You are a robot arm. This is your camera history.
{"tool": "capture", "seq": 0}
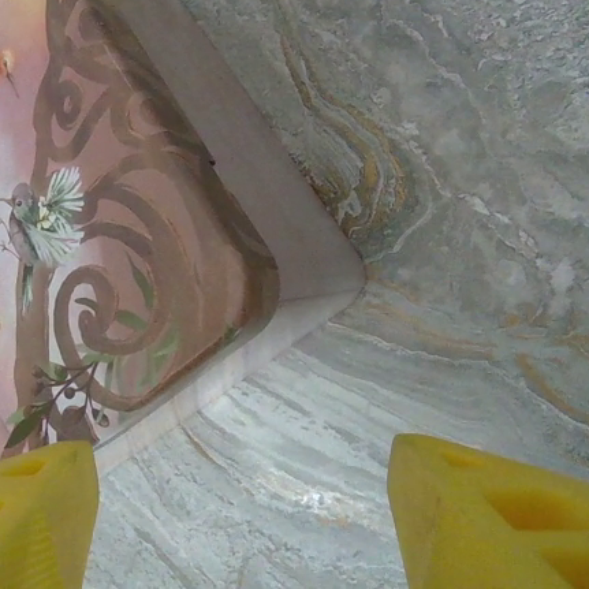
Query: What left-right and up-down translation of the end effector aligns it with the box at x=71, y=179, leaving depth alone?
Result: left by 4.5 cm; up by 3.1 cm
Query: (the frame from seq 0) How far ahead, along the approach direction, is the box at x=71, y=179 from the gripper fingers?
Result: approx. 6.8 cm
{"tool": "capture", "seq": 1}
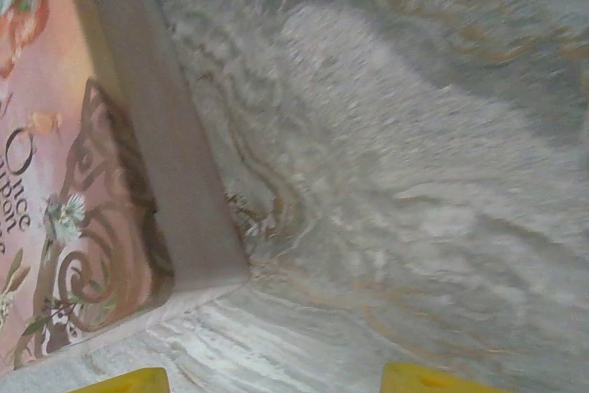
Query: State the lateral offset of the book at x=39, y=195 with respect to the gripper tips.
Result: left by 12.2 cm
